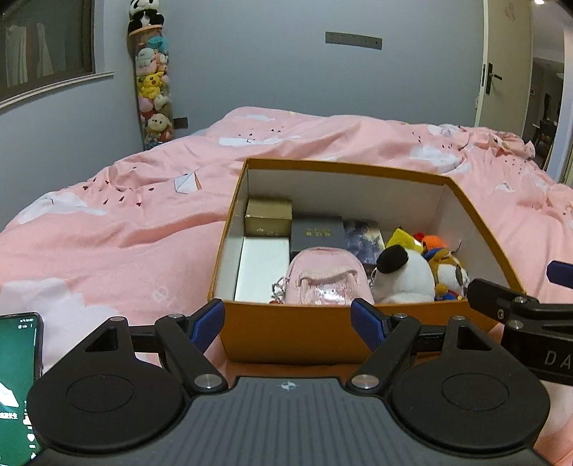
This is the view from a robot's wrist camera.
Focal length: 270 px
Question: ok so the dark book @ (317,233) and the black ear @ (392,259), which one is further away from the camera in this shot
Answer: the dark book

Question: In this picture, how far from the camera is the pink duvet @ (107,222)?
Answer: around 29.1 centimetres

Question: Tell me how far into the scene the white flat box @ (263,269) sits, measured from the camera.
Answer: around 31.0 centimetres

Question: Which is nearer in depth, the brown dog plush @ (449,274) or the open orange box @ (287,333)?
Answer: the open orange box

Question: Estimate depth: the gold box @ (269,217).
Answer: around 33.4 centimetres

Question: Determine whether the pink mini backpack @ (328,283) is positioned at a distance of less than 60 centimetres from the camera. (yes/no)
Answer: yes

